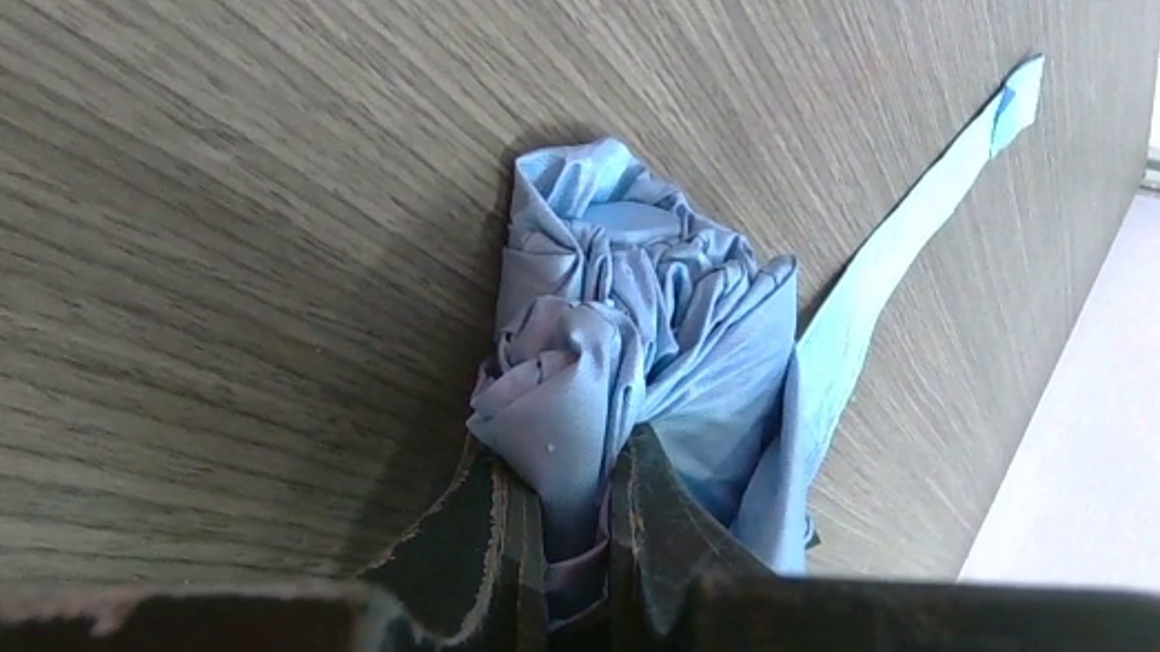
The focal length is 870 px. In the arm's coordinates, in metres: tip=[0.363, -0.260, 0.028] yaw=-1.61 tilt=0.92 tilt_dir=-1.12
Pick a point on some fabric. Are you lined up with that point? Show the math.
Fabric: pixel (642, 313)
Spot straight below the gripper: (494, 407)
Gap right in the image ~ 0.008 m
Gap up in the image ~ 0.024 m
Image right, in the arm's axes = (cos(yaw), sin(yaw)) = (cos(-1.61), sin(-1.61)) = (-0.039, -0.999)
Image up, in the arm's axes = (-sin(yaw), cos(yaw)) = (0.999, -0.039)
Move = gap right * image right + gap up * image up = 0.008 * (-0.039, -0.999) + 0.024 * (0.999, -0.039) = (0.024, -0.009) m
Goal = tip + move = (0.363, -0.260) + (0.024, -0.009) = (0.387, -0.269) m
Length of the move = sqrt(0.024**2 + (-0.009)**2) = 0.026 m
Lined up (within 0.02 m)? 0.026 >= 0.02, so no
